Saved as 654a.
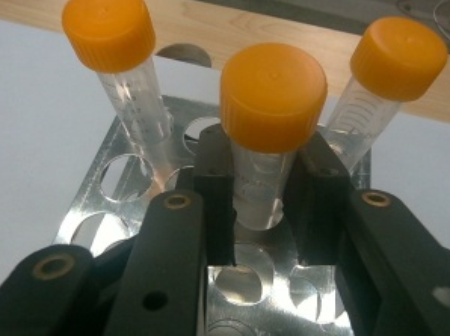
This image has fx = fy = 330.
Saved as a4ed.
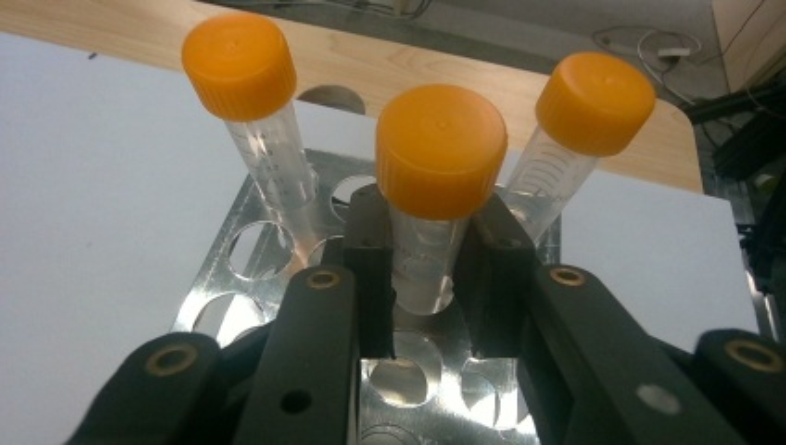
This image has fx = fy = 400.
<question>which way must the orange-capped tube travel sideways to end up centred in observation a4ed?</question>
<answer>Left.</answer>
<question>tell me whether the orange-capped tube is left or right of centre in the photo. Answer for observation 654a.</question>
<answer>Right.</answer>
